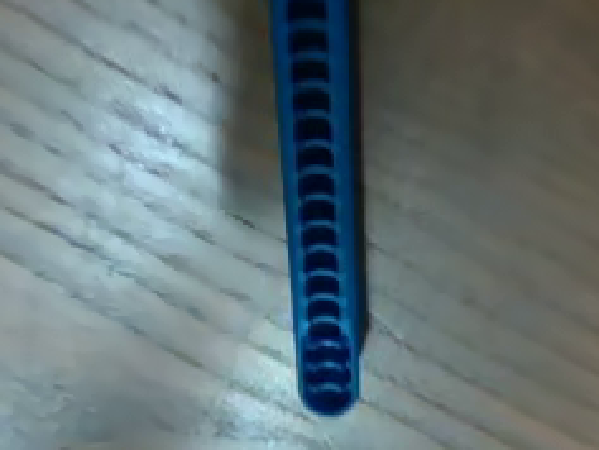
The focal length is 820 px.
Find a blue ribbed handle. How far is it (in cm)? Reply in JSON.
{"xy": [314, 109], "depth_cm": 12.2}
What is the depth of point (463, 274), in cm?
14.3
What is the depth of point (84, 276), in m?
0.147
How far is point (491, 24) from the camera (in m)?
0.123
